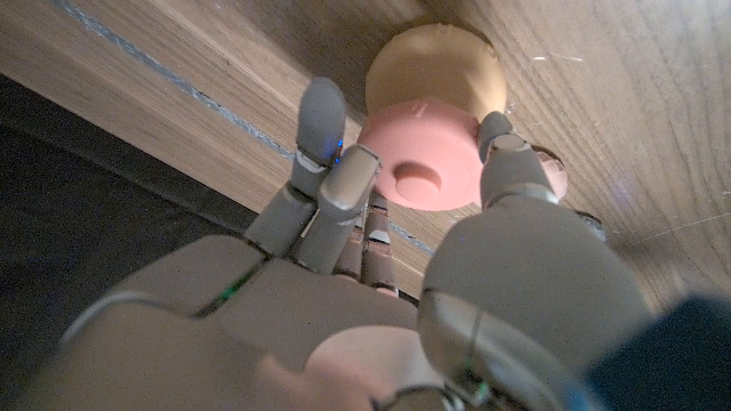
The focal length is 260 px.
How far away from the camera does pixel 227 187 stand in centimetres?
43.7

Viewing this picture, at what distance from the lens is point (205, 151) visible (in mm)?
350

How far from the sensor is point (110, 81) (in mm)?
281

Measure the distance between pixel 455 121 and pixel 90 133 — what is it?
53.3 cm

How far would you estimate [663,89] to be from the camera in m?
0.134

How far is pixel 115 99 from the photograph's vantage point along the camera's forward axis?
0.308 meters

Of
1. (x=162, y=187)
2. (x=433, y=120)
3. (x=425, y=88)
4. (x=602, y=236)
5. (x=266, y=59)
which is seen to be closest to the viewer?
(x=433, y=120)

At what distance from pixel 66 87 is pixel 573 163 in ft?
1.815

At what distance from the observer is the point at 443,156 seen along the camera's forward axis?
0.122 metres

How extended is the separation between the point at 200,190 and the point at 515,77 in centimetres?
49.0

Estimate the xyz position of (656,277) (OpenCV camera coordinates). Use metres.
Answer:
(0.311, 0.064, 0.277)

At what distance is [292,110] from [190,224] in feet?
1.079

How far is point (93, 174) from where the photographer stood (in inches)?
14.83

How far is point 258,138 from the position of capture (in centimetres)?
28.5

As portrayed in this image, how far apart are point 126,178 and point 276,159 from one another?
0.915 feet

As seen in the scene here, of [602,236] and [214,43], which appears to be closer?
[214,43]

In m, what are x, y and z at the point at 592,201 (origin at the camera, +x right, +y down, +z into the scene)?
(0.186, -0.010, 0.213)

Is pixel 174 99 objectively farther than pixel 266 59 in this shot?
Yes

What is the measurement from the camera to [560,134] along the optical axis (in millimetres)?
172

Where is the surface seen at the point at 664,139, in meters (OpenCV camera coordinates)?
(0.179, -0.042, 0.155)

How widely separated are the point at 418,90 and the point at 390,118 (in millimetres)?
33

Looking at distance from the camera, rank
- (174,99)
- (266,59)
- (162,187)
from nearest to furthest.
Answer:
(266,59)
(174,99)
(162,187)
